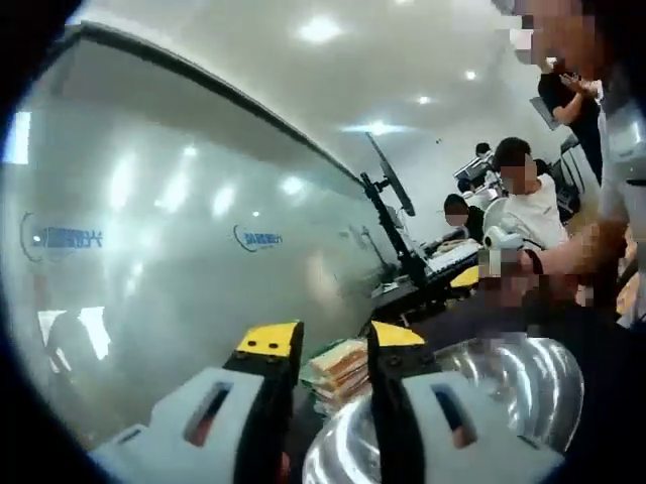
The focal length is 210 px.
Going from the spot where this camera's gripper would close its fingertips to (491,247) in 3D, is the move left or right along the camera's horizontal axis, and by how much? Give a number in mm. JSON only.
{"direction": "right", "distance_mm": 287}

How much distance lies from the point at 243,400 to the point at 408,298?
4.521 feet

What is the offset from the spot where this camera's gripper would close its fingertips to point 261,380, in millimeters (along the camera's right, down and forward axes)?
(-21, 0, -65)

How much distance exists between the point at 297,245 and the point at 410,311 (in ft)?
2.813

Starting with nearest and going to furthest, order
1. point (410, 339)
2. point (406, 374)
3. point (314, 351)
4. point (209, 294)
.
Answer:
point (406, 374), point (410, 339), point (209, 294), point (314, 351)

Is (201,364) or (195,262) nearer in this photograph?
(201,364)

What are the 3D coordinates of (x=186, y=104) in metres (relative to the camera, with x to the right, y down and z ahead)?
(-0.693, -0.646, 0.709)

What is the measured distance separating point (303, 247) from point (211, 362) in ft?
2.420

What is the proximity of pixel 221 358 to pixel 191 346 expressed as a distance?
0.258ft

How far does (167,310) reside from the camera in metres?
0.326

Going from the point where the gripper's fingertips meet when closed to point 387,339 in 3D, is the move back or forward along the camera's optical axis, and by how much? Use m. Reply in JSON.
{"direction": "back", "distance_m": 0.038}

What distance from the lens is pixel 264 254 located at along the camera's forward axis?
751 mm

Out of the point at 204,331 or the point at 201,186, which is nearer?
the point at 204,331

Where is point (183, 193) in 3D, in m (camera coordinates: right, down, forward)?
(-0.437, -0.132, 0.523)

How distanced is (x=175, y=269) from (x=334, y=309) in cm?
75.4

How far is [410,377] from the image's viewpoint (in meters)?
0.059

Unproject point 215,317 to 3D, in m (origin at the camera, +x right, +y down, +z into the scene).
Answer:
(-0.268, 0.190, 0.428)

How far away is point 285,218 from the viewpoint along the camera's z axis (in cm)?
104.0

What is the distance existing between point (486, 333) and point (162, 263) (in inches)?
30.81

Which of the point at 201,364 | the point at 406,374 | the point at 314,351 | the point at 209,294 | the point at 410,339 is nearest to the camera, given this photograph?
the point at 406,374

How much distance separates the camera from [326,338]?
78.9 cm

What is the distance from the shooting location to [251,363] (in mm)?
69

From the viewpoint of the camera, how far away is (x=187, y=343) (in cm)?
32.5

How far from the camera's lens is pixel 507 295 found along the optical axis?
0.896 ft

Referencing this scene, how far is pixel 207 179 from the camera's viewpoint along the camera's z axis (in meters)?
0.654

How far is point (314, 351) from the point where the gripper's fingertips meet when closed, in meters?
0.659

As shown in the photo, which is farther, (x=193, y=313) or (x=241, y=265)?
(x=241, y=265)
